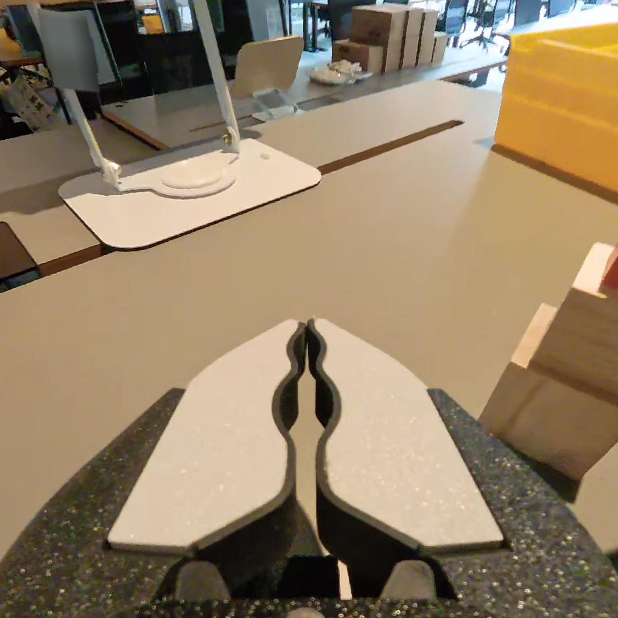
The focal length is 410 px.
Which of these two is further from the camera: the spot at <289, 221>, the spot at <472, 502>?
the spot at <289, 221>
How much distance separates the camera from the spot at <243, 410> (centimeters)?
8.8 cm
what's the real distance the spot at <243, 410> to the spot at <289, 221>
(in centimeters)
30.0 cm
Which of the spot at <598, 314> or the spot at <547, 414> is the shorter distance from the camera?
the spot at <598, 314>
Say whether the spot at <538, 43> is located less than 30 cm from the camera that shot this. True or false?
false
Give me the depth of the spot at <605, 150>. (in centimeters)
41.2 cm
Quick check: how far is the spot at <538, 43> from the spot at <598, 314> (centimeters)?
40.6 cm
